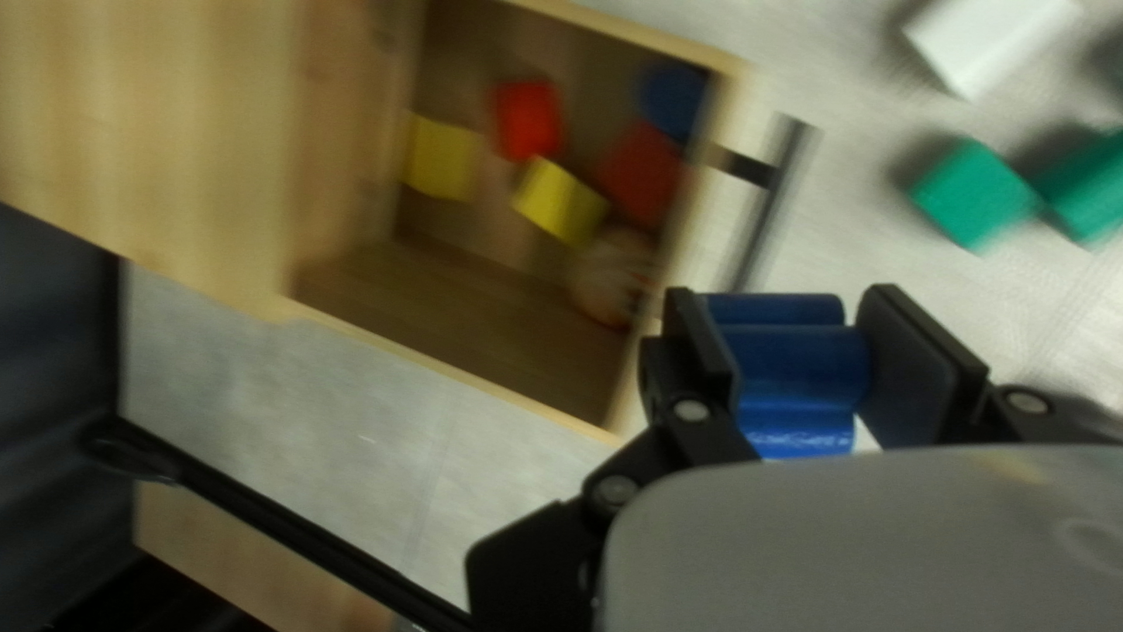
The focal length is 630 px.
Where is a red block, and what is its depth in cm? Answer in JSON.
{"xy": [528, 104], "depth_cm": 35.8}
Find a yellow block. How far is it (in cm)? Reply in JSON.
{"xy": [559, 202], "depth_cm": 37.2}
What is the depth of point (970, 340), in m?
0.343
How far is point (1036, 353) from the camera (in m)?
0.335
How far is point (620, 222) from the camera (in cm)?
37.2
